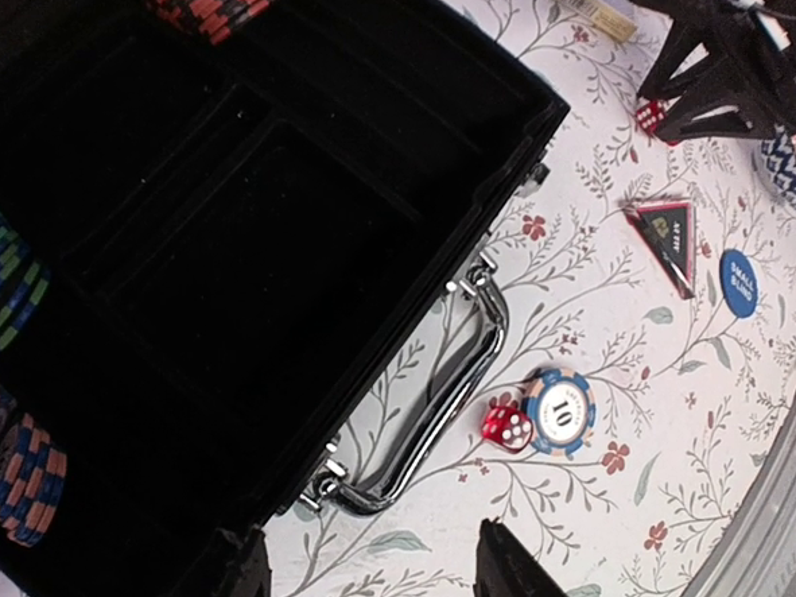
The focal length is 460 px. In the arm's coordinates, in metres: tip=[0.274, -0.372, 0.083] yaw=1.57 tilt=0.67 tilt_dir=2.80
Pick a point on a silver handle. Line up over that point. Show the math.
Silver handle: pixel (410, 450)
Going straight down, the gripper lands at: (333, 496)
Error right in the image: about 0.032 m
Error up in the image: about 0.013 m
Image right, in the arm's axes = (cos(yaw), sin(yaw)) = (cos(1.57), sin(1.57)) = (0.001, 1.000)
Image up, in the arm's axes = (-sin(yaw), cos(yaw)) = (-1.000, 0.001)
Move = error right * image right + error up * image up = 0.032 * (0.001, 1.000) + 0.013 * (-1.000, 0.001) = (-0.013, 0.032) m
Target = tip + move = (0.274, -0.372) + (-0.013, 0.032) = (0.261, -0.340) m
Distance to move = sqrt((-0.013)^2 + 0.032^2) = 0.035 m
Lined up before the move (within 0.02 m)? 0.035 >= 0.02, so no
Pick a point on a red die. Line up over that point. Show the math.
Red die: pixel (508, 427)
Going straight down, the gripper lands at: (333, 496)
Error right in the image: about 0.071 m
Error up in the image: about 0.020 m
Image right, in the arm's axes = (cos(yaw), sin(yaw)) = (cos(1.57), sin(1.57)) = (0.001, 1.000)
Image up, in the arm's axes = (-sin(yaw), cos(yaw)) = (-1.000, 0.001)
Move = error right * image right + error up * image up = 0.071 * (0.001, 1.000) + 0.020 * (-1.000, 0.001) = (-0.020, 0.071) m
Target = tip + move = (0.274, -0.372) + (-0.020, 0.071) = (0.254, -0.301) m
Distance to move = sqrt((-0.020)^2 + 0.071^2) = 0.074 m
Lined up before the move (within 0.02 m)? 0.074 >= 0.02, so no
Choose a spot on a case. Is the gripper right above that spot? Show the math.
Case: pixel (248, 210)
Going straight down, the gripper lands at: (333, 496)
Error right in the image: about -0.032 m
Error up in the image: about 0.104 m
Image right, in the arm's axes = (cos(yaw), sin(yaw)) = (cos(1.57), sin(1.57)) = (0.001, 1.000)
Image up, in the arm's axes = (-sin(yaw), cos(yaw)) = (-1.000, 0.001)
Move = error right * image right + error up * image up = -0.032 * (0.001, 1.000) + 0.104 * (-1.000, 0.001) = (-0.104, -0.032) m
Target = tip + move = (0.274, -0.372) + (-0.104, -0.032) = (0.170, -0.404) m
Distance to move = sqrt((-0.104)^2 + (-0.032)^2) = 0.109 m
Lined up (within 0.02 m)? 0.109 >= 0.02, so no
